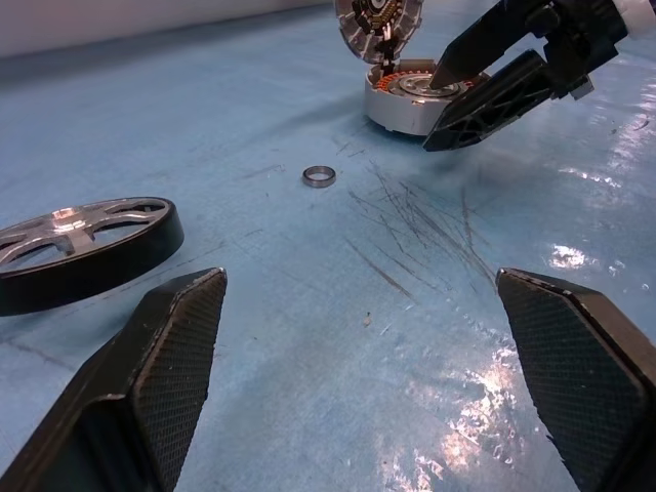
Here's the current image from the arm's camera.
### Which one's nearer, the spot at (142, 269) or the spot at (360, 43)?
the spot at (142, 269)

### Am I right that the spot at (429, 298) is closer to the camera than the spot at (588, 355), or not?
no

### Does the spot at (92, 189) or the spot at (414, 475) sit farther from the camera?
the spot at (92, 189)

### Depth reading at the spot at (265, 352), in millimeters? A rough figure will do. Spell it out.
one hundred fifty-one millimetres

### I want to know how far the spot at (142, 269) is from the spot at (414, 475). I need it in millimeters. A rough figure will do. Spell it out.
one hundred seventeen millimetres

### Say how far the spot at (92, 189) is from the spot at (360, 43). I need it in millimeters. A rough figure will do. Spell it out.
two hundred sixteen millimetres

